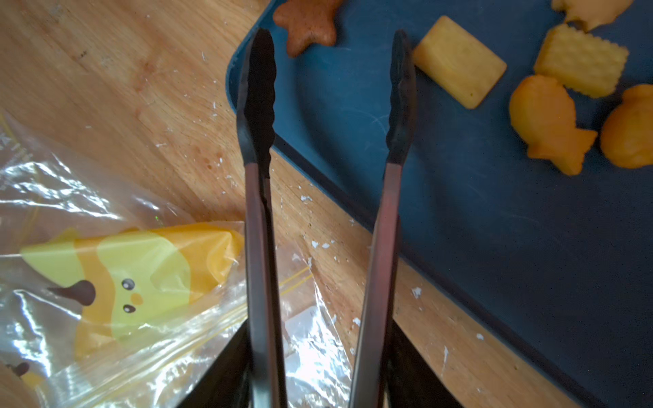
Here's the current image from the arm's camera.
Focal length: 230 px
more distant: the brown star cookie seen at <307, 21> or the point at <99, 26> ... the point at <99, 26>
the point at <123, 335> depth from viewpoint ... 15.2 centimetres
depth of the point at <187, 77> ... 18.7 centimetres
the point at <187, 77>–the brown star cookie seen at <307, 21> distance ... 10.5 centimetres
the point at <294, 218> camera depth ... 17.4 centimetres
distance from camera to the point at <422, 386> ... 6.3 centimetres
